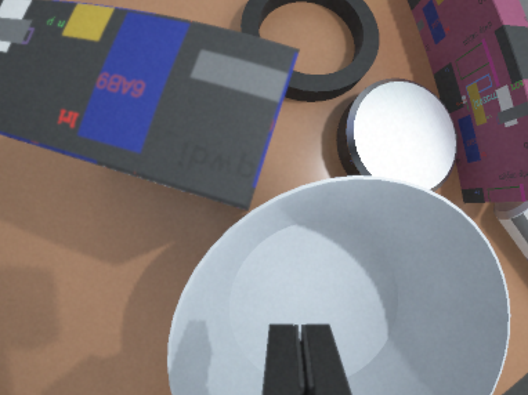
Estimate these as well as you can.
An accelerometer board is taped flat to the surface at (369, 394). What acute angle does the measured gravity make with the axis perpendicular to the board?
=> 70 degrees
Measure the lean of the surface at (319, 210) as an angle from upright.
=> 21 degrees
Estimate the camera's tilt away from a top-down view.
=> 3 degrees
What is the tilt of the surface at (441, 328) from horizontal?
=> 78 degrees
